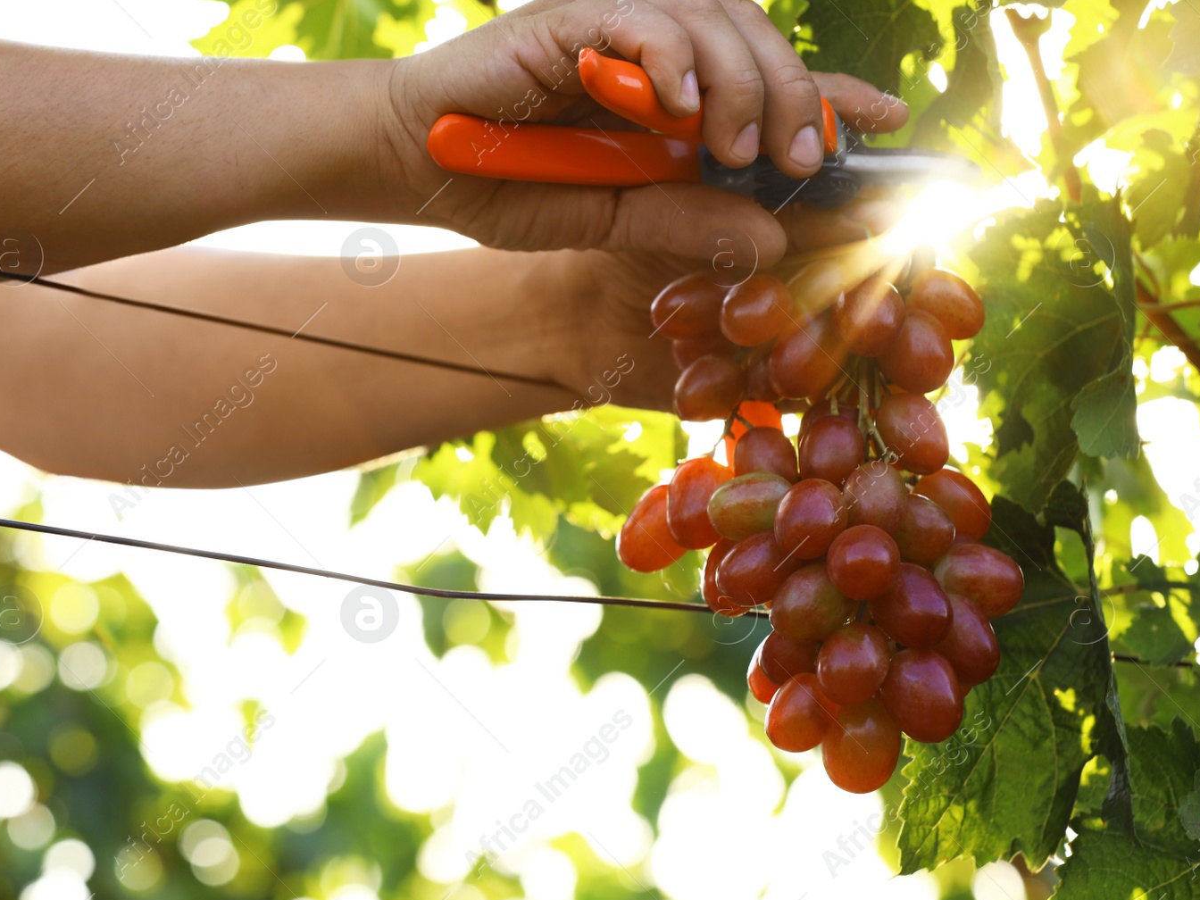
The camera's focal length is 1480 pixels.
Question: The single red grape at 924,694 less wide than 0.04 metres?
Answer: yes

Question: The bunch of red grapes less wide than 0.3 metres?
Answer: yes

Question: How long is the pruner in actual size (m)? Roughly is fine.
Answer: 0.20

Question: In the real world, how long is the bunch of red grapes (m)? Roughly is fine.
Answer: 0.18

